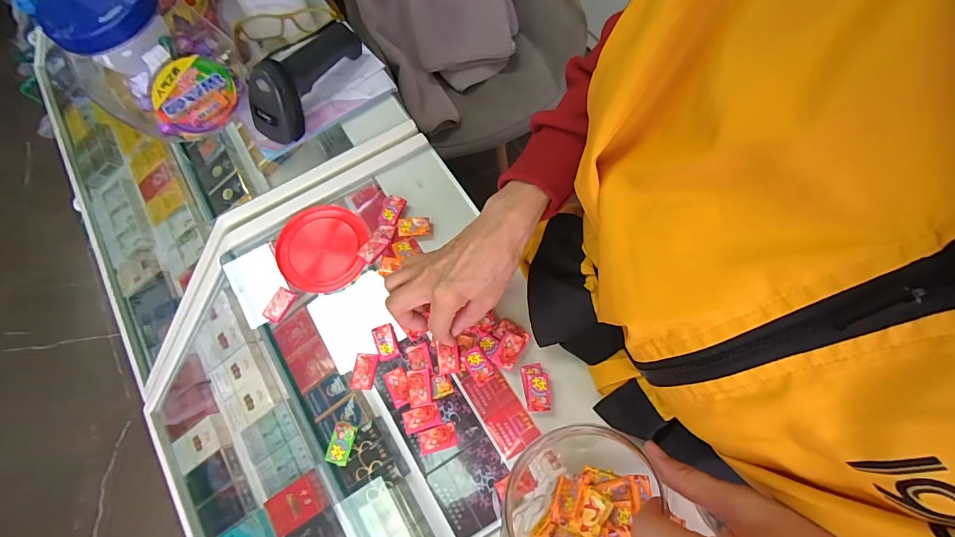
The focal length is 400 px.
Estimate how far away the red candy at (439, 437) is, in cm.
39.0
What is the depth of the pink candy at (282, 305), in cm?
42.9
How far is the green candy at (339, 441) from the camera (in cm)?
38.3
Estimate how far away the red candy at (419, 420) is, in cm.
39.6
